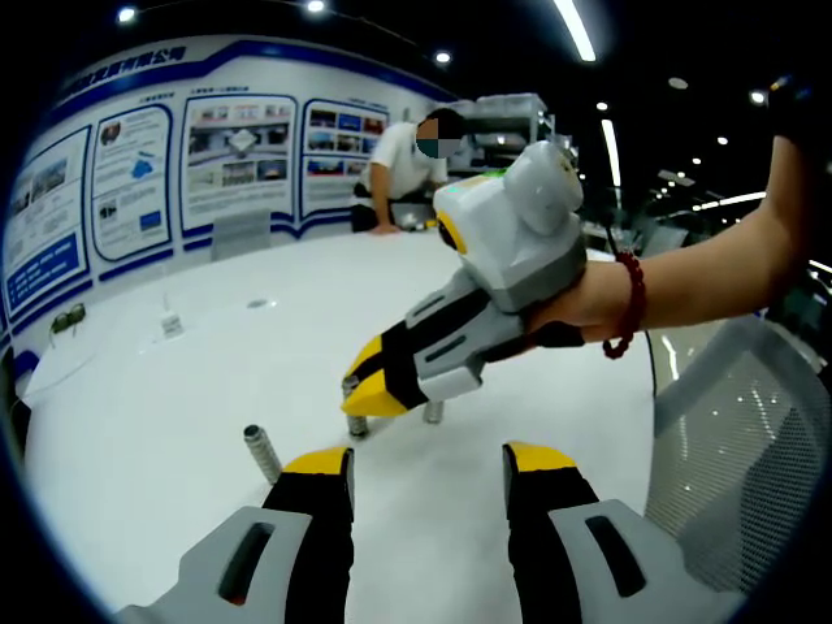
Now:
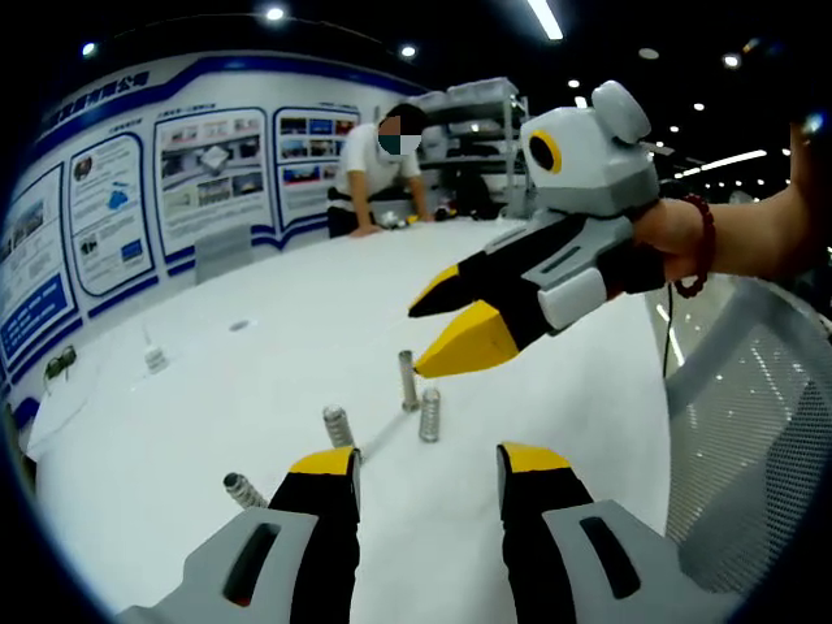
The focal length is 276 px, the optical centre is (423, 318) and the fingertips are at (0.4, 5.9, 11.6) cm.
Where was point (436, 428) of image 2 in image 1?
[440, 411]
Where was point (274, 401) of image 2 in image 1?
[289, 373]
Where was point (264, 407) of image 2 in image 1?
[279, 378]
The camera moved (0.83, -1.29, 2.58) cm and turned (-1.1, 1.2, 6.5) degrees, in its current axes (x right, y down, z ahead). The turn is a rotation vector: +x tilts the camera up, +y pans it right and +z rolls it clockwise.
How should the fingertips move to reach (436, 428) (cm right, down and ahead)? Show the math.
In image 1: (440, 411)
Lens distortion: too large to triangulate
Estimated depth ≈ 20.8 cm
Right of the camera ≈ 1.1 cm
Down from the camera ≈ 8.8 cm
From the fingertips = (right, down, depth) − fingertips = (1.1, 8.8, 20.8) − (0.4, 5.9, 11.6) = (0.7, 2.9, 9.2) cm
Is that point where the fingertips would close? no
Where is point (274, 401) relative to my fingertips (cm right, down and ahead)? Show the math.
In image 1: (289, 373)
Lens distortion: too large to triangulate
Estimated depth ≈ 24.8 cm
Right of the camera ≈ -15.4 cm
Down from the camera ≈ 8.5 cm
From the fingertips = (right, down, depth) − fingertips = (-15.4, 8.5, 24.8) − (0.4, 5.9, 11.6) = (-15.8, 2.6, 13.2) cm
Is that point where the fingertips would close? no
